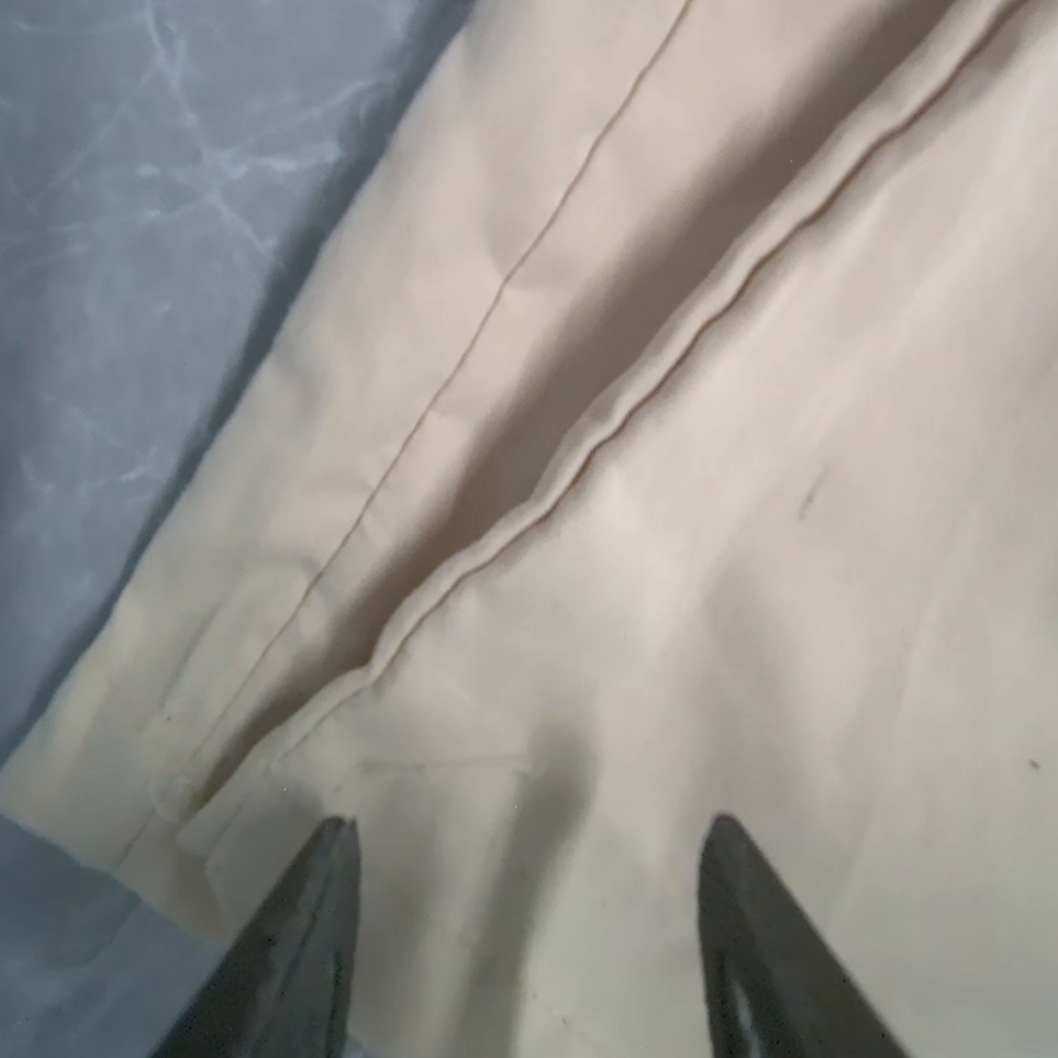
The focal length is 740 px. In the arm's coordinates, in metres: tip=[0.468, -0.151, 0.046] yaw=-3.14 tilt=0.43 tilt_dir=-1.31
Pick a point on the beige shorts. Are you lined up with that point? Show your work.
Beige shorts: pixel (930, 425)
Where the gripper would land: (546, 756)
Error right in the picture ≈ 0.059 m
Error up in the picture ≈ 0.052 m
Picture right, in the arm's axes = (cos(yaw), sin(yaw)) = (cos(-3.14), sin(-3.14)) = (-1.000, -0.002)
Picture up, in the arm's axes = (-sin(yaw), cos(yaw)) = (0.002, -1.000)
Move = error right × picture right + error up × picture up = 0.059 × (-1.000, -0.002) + 0.052 × (0.002, -1.000) = (-0.059, -0.052) m
Goal = tip + move = (0.468, -0.151) + (-0.059, -0.052) = (0.409, -0.203) m
Distance to move = √((-0.059)² + (-0.052)²) = 0.079 m
Lined up (within 0.02 m)? 0.079 ≥ 0.02, so no
